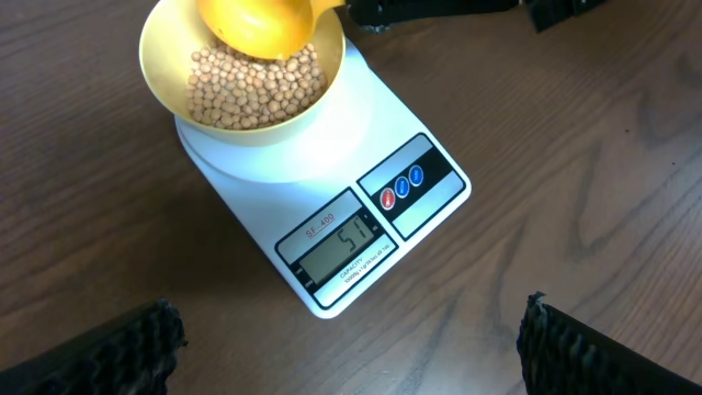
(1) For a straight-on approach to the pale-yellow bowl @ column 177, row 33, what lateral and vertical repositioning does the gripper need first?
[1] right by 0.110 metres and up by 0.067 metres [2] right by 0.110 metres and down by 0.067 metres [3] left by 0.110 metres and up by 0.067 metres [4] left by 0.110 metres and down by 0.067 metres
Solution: [3]
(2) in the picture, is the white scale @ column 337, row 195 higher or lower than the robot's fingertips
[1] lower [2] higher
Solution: [2]
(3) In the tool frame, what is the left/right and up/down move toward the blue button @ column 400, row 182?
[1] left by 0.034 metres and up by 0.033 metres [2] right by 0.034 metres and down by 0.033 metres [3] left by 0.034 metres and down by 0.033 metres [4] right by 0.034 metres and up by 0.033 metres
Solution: [2]
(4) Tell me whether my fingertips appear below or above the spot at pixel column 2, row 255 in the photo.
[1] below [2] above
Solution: [1]
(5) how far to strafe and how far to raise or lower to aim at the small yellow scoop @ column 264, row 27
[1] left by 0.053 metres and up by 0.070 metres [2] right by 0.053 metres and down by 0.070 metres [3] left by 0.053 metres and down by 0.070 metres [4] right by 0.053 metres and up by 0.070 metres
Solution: [1]
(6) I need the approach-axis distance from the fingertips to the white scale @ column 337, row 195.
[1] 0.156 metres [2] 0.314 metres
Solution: [1]
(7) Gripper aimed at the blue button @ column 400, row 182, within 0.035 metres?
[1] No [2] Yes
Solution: [1]
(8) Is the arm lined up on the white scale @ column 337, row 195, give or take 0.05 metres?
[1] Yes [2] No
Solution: [1]
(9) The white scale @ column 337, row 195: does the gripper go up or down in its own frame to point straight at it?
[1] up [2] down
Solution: [2]
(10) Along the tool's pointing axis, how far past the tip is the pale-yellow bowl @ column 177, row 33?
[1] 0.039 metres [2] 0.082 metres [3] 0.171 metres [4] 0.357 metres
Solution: [3]
